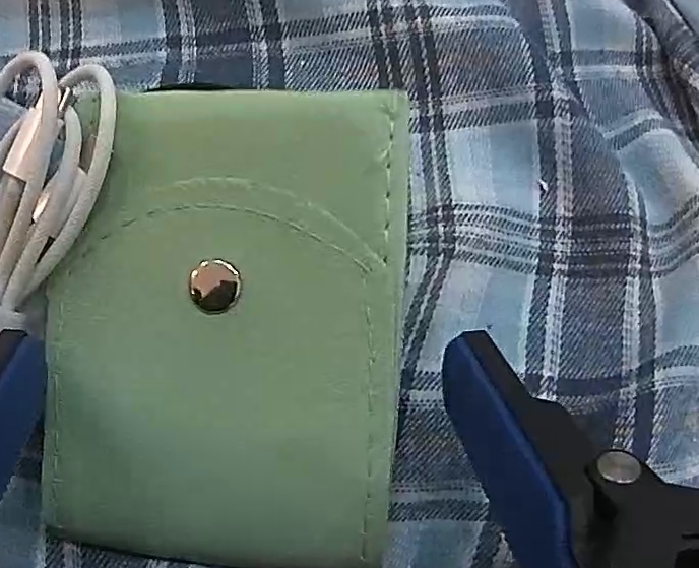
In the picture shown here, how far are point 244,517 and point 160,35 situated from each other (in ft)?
0.439

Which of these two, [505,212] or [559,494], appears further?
[505,212]

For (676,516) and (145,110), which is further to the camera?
(145,110)

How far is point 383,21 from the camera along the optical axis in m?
0.160

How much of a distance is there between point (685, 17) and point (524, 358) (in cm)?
13.1

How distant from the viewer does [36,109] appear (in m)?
0.113

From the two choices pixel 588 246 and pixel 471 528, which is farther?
pixel 588 246

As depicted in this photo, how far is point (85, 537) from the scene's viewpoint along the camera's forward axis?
4.41 inches

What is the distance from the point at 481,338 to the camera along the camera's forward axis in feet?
0.362

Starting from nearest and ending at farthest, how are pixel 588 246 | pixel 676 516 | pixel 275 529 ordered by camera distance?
pixel 676 516 < pixel 275 529 < pixel 588 246

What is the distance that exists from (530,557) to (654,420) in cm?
6.4

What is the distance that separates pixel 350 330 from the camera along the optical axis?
4.65 inches

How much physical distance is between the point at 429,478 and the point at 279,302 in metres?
0.052

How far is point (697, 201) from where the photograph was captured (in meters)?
0.150

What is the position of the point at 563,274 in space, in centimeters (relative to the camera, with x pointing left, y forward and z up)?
(-5.4, 15.3, 0.1)

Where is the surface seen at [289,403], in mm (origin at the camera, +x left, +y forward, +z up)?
(11, 115, -22)

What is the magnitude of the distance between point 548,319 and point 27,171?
0.123 metres

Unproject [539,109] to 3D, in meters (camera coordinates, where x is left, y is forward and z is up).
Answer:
(-0.051, 0.155, 0.044)

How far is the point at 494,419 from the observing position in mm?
94

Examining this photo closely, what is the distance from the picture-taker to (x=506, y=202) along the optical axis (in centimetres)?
15.6

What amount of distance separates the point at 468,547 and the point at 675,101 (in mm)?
148

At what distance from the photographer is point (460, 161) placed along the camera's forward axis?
16.0 centimetres

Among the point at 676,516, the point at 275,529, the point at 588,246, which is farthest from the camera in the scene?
the point at 588,246
